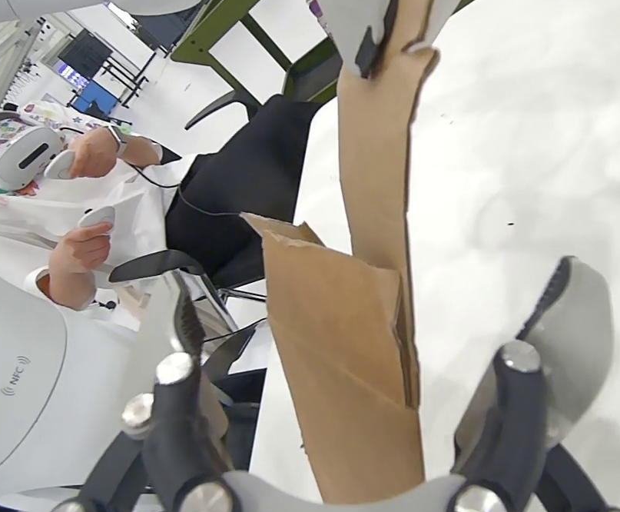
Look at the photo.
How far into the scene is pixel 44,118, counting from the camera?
34.1 inches
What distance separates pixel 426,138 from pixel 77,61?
206.5 inches
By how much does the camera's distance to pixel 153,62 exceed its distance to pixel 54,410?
170.0 inches
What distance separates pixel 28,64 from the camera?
173.7 inches
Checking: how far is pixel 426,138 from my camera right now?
16.2 inches
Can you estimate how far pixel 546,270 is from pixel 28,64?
228.4 inches
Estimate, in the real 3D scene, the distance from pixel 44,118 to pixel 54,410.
29.0 inches
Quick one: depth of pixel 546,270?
9.9 inches
